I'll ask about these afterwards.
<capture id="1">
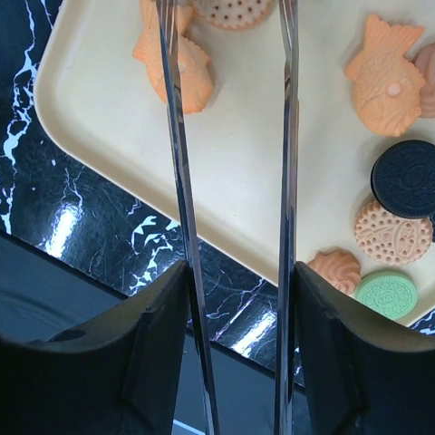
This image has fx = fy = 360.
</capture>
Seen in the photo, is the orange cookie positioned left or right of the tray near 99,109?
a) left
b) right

b)

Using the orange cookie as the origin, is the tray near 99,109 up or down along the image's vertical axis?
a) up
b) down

a)

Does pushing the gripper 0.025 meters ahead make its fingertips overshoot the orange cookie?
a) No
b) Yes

a)

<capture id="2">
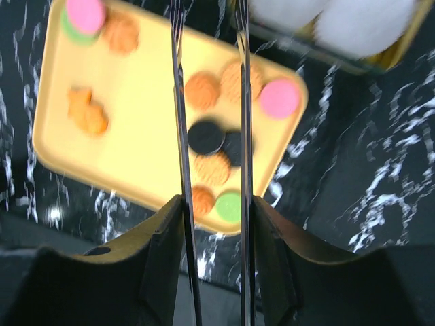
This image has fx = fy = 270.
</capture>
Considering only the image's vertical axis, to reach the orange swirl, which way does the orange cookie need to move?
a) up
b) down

a)

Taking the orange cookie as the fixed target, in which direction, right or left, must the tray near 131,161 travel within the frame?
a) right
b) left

a)

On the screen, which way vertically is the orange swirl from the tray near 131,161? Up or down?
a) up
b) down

a)

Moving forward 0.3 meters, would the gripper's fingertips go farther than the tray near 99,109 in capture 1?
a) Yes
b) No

a)

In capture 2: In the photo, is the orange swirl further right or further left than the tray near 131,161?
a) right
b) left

a)

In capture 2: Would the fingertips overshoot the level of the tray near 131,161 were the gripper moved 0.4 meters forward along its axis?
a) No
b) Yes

b)

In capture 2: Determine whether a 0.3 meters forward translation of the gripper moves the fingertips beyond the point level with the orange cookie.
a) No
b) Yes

b)

